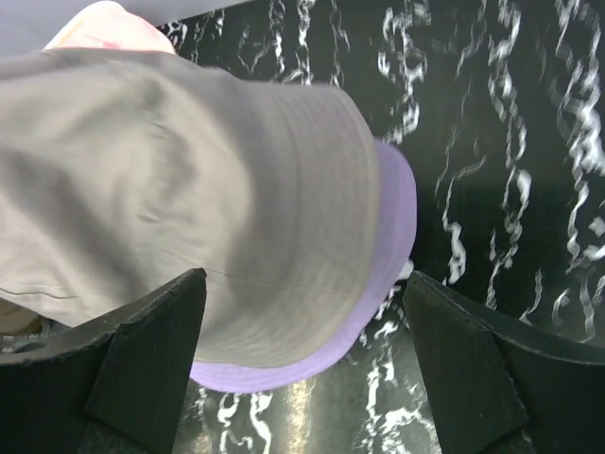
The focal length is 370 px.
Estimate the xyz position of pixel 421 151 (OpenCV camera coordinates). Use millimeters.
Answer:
(115, -79, 370)

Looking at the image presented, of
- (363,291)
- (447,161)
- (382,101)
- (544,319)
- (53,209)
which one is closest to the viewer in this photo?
(53,209)

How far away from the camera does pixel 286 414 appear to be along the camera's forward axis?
1.216ft

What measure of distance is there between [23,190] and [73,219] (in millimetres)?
23

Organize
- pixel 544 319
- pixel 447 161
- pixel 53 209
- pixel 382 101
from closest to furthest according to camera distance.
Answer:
pixel 53 209 < pixel 544 319 < pixel 447 161 < pixel 382 101

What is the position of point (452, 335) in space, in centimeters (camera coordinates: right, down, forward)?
(4.0, 2.9, 10.1)

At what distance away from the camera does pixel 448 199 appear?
35.1 centimetres

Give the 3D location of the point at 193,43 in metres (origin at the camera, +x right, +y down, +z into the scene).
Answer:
(-0.161, -0.267, 0.524)

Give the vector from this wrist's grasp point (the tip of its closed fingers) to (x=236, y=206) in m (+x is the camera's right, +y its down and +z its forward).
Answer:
(-0.029, -0.030, 0.016)

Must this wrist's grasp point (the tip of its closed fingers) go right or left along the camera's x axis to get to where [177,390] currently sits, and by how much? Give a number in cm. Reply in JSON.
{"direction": "left", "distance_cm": 4.0}

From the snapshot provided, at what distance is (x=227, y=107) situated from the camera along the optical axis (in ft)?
0.546

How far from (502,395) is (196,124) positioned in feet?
0.478

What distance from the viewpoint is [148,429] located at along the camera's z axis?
0.320 feet

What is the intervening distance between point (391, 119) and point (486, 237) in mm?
153

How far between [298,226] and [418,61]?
297 mm

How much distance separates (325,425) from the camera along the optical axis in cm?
35.4

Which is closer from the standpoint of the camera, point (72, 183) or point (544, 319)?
point (72, 183)

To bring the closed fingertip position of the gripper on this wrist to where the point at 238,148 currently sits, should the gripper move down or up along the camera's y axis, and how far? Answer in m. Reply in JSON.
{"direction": "up", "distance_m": 0.056}

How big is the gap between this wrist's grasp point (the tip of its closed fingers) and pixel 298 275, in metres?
0.042

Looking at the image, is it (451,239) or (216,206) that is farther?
(451,239)

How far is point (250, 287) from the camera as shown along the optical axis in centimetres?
17.9

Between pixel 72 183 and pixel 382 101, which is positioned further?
pixel 382 101

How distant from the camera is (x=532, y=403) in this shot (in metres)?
0.065

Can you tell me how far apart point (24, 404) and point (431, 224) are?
34.0 centimetres

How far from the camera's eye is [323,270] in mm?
198

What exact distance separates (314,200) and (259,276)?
0.047 m

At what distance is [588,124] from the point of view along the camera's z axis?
31.8 centimetres
